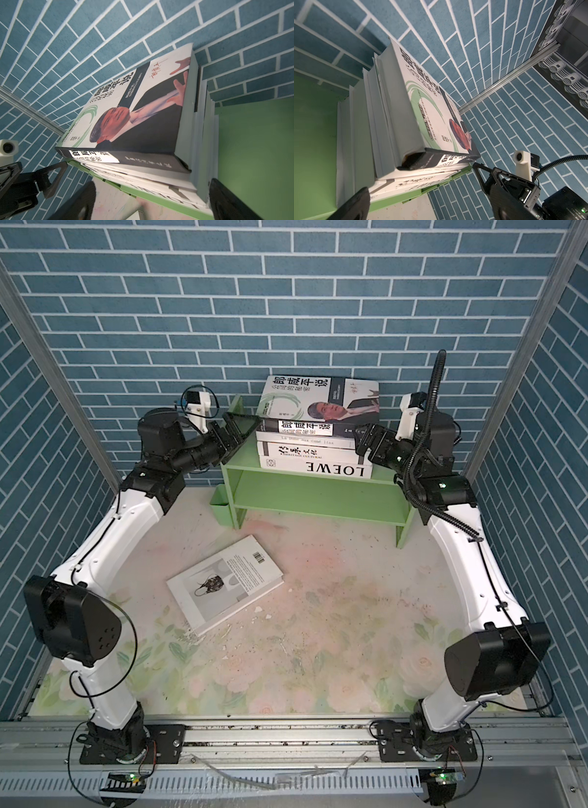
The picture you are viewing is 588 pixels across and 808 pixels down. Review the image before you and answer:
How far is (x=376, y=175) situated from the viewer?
12.1cm

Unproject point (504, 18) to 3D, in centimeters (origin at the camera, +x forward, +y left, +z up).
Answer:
(38.0, -17.1, 23.4)

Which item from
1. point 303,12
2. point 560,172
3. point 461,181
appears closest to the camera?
point 303,12

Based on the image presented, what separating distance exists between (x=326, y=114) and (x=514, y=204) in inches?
10.64

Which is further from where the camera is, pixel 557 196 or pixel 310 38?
pixel 557 196

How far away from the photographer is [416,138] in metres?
0.116

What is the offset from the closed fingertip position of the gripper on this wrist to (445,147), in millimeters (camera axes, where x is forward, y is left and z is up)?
(60, -14, 15)

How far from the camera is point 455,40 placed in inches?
13.99

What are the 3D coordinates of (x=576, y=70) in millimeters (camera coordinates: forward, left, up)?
(642, -609, 165)

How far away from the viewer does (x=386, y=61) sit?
0.581 feet

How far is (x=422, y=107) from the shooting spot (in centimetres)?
15.1

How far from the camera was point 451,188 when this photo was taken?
731 millimetres

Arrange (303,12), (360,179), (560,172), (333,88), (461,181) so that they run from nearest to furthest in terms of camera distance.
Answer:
(360,179) → (303,12) → (333,88) → (560,172) → (461,181)

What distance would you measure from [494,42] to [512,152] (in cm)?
50.0

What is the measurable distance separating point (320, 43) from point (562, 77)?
898 millimetres

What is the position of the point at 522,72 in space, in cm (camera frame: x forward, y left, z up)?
(72.5, -43.1, 18.0)

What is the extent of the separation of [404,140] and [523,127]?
0.710 m

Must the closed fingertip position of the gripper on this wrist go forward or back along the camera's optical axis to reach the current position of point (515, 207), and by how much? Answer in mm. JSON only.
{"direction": "back", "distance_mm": 20}

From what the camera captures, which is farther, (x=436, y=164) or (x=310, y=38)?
(x=310, y=38)

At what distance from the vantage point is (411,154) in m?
0.114

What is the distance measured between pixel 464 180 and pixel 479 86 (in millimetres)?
508

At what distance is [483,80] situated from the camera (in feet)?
2.120

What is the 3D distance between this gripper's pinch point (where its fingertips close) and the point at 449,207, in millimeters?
797

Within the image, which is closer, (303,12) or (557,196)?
(303,12)

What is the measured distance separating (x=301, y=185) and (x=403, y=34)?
11.12 inches

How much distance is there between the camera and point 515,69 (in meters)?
0.718

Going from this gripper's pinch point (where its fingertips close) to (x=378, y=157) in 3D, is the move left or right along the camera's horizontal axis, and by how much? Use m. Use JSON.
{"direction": "left", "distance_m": 0.060}
